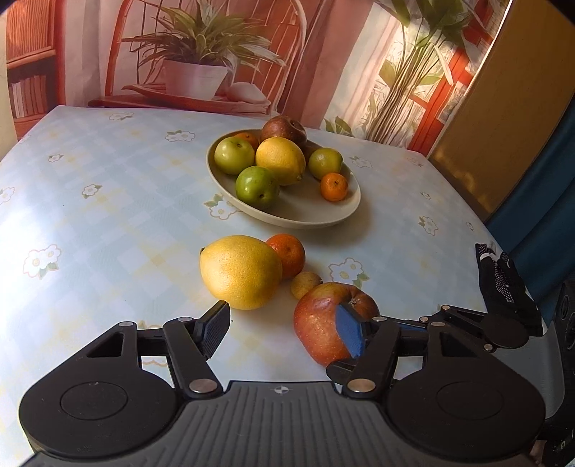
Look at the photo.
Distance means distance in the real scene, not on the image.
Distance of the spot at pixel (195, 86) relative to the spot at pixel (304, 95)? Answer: approx. 9.9 inches
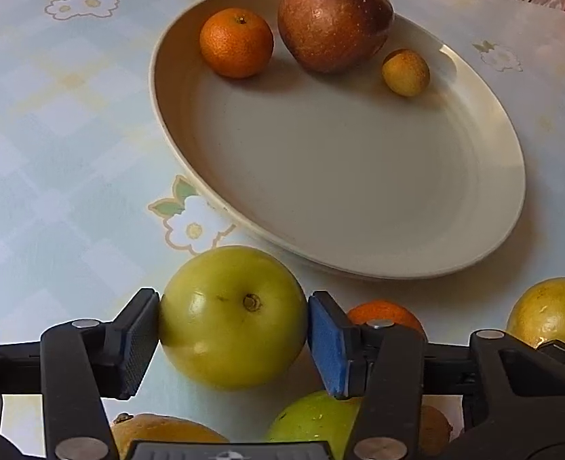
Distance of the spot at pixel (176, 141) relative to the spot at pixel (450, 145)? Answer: approx. 6.2 inches
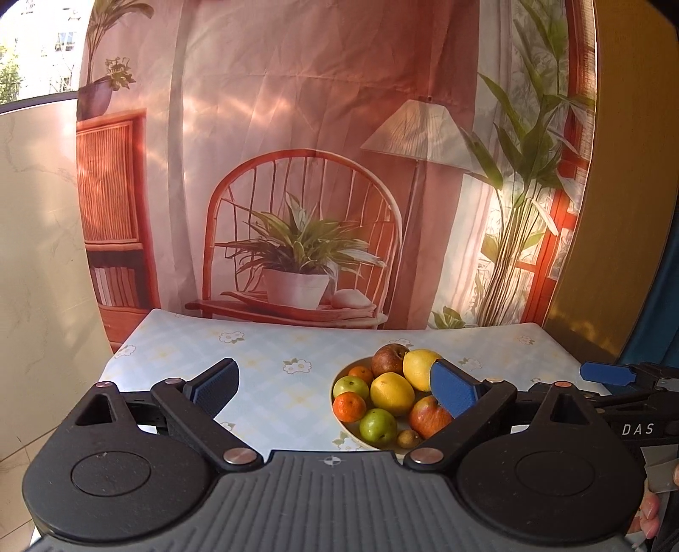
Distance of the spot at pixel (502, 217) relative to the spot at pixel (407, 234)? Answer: approx. 9.5 inches
